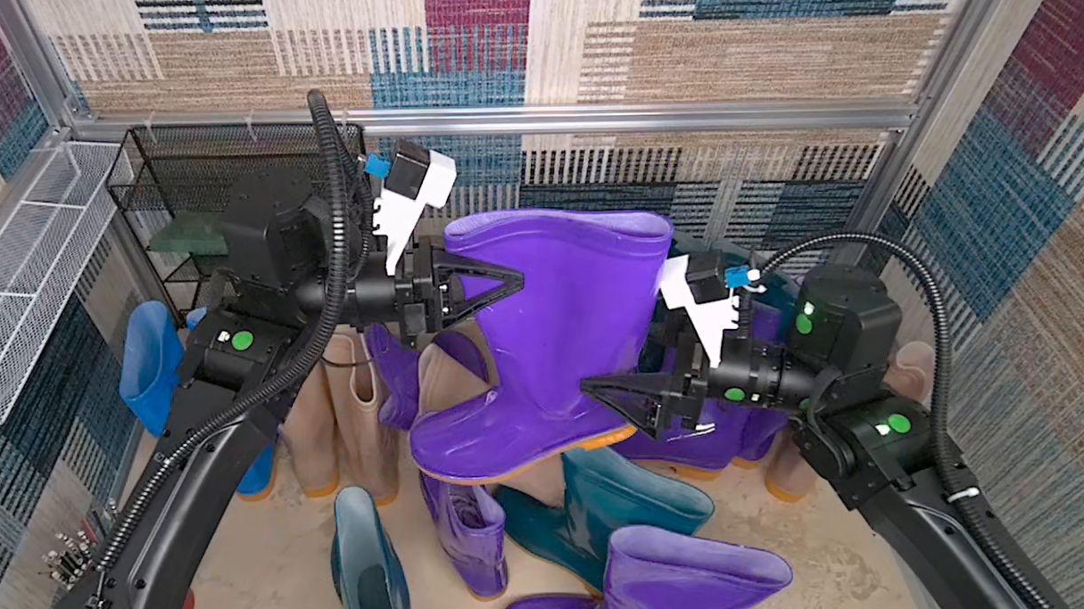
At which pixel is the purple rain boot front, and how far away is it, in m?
(684, 574), 0.642 m
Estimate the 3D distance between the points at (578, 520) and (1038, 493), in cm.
54.0
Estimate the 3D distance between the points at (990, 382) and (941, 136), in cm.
35.3
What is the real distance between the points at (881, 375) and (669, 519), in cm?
24.8
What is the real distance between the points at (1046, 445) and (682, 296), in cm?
58.8
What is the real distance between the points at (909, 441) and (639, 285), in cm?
22.2
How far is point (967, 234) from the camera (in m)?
0.899
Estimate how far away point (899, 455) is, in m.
0.479
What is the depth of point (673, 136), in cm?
101.8
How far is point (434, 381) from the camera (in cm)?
87.7
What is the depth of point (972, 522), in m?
0.451
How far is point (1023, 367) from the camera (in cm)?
81.3
